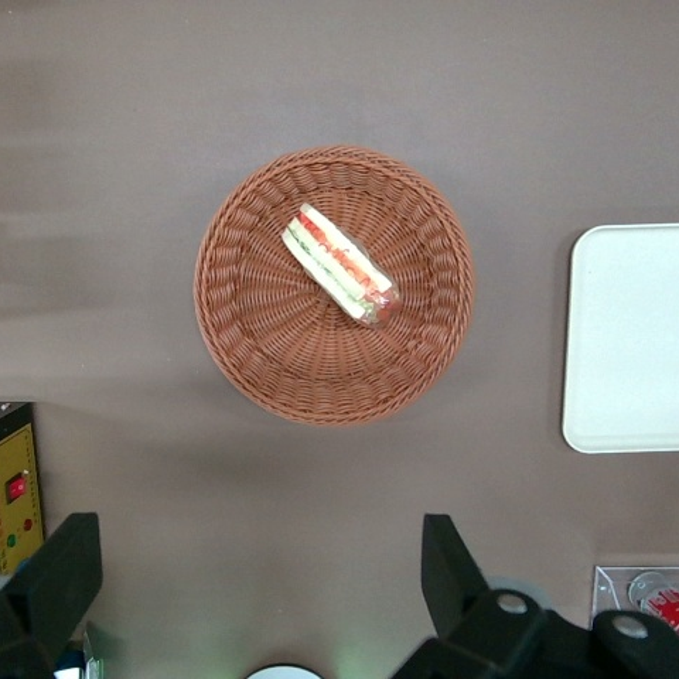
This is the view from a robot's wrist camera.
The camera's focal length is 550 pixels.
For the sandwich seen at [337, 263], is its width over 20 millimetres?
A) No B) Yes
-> B
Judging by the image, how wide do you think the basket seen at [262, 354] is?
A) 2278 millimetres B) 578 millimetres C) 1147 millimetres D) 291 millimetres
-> D
